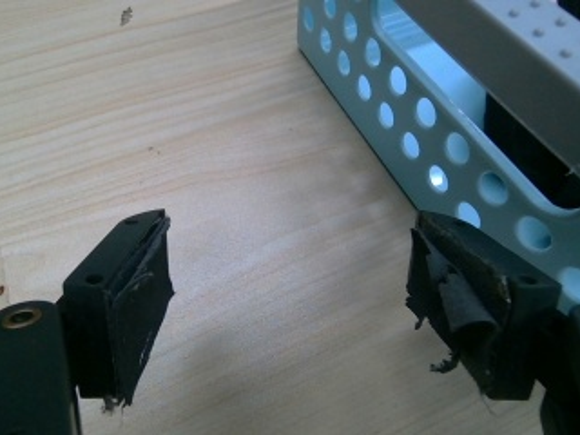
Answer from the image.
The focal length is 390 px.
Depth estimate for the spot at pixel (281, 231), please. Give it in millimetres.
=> 146 millimetres.
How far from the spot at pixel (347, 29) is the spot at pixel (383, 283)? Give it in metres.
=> 0.093 metres.
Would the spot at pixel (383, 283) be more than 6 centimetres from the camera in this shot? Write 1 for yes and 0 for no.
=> 1
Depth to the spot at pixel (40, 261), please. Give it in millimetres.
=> 134 millimetres.
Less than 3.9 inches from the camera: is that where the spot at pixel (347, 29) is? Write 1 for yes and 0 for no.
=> 0
